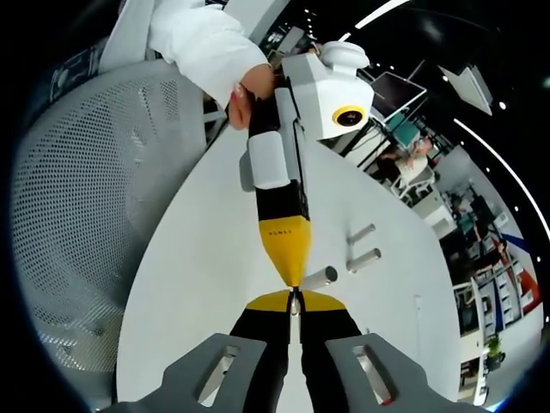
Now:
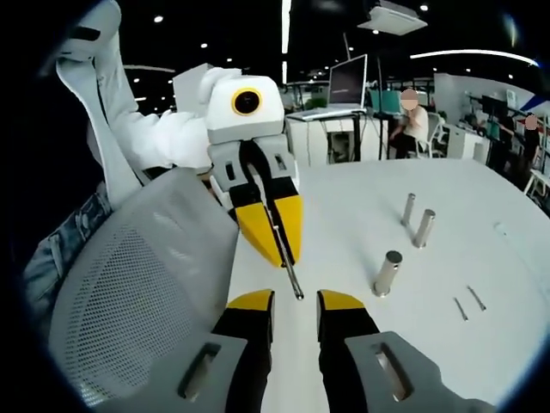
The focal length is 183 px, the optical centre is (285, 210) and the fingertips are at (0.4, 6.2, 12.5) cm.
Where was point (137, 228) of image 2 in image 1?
[111, 104]
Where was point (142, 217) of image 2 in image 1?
[125, 92]
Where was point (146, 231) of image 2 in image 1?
[120, 110]
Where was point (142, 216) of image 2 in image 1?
[126, 91]
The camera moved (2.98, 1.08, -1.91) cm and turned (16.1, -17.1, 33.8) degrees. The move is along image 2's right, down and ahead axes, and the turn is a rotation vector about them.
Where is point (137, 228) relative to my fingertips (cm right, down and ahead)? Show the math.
Match in image 1: (111, 104)
Lens distortion: too large to triangulate
Depth by eye: about 17.9 cm
Right of the camera: about -19.3 cm
Down from the camera: about 2.3 cm
Offset = (right, down, depth) - fingertips = (-19.3, 2.3, 17.9) - (0.4, 6.2, 12.5) = (-19.7, -3.9, 5.4) cm
Between the fingers? no
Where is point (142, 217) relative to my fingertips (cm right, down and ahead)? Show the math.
Match in image 1: (125, 92)
Lens distortion: too large to triangulate
Depth by eye: about 19.1 cm
Right of the camera: about -19.3 cm
Down from the camera: about 0.8 cm
Offset = (right, down, depth) - fingertips = (-19.3, 0.8, 19.1) - (0.4, 6.2, 12.5) = (-19.7, -5.4, 6.6) cm
Between the fingers? no
